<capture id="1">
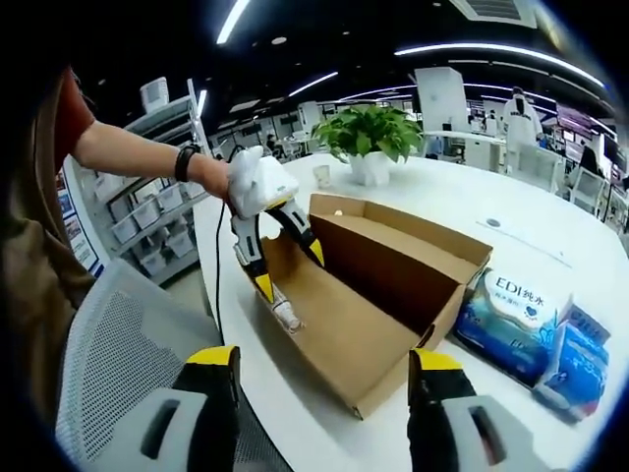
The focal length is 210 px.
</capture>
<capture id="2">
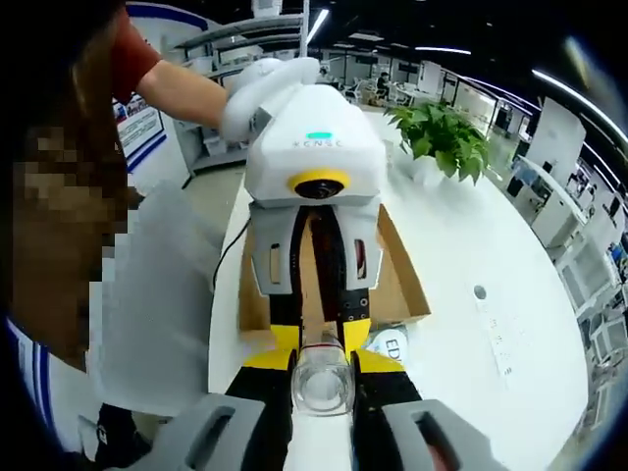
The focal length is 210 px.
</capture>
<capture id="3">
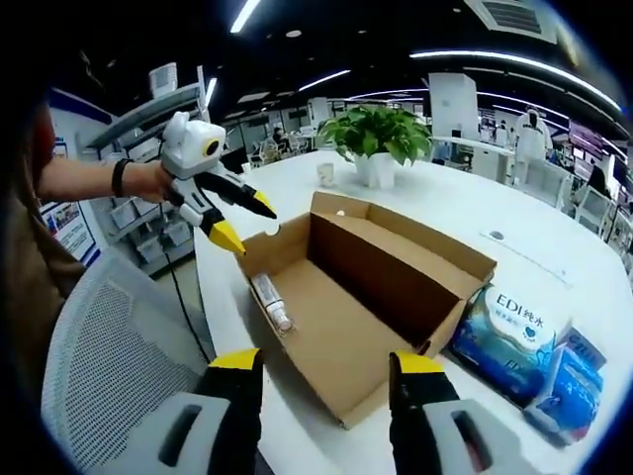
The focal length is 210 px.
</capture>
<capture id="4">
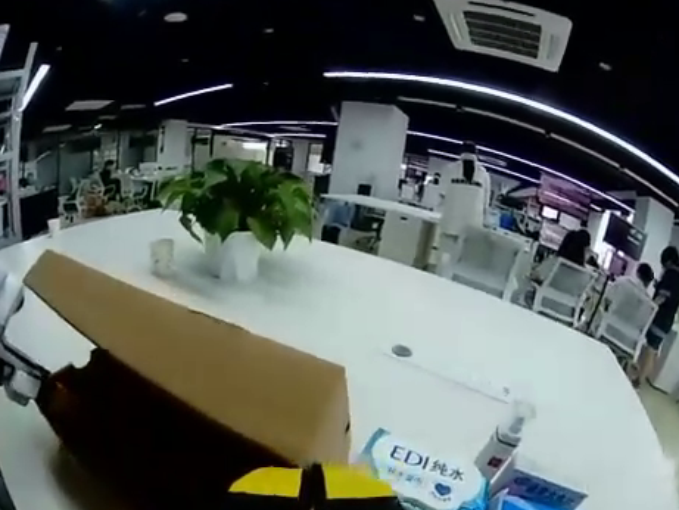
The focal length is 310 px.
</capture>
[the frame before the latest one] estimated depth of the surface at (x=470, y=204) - 52.8 cm.
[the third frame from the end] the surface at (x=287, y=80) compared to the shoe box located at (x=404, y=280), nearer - The surface at (x=287, y=80).
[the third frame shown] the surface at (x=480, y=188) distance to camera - 64.4 cm.
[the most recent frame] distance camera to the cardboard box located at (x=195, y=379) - 10.9 cm.
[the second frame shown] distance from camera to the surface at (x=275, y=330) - 13.7 cm.
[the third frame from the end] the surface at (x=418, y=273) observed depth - 42.9 cm.
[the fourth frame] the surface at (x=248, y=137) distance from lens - 605.7 cm.
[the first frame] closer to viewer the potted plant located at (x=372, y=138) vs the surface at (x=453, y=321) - The surface at (x=453, y=321).
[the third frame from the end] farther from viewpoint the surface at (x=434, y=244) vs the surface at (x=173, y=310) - The surface at (x=434, y=244).
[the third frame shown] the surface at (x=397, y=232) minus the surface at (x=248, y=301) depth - 6.5 cm.
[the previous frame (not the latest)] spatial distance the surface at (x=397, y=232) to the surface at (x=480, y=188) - 58.7 cm.
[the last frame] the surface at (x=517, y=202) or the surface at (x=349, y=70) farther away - The surface at (x=517, y=202).
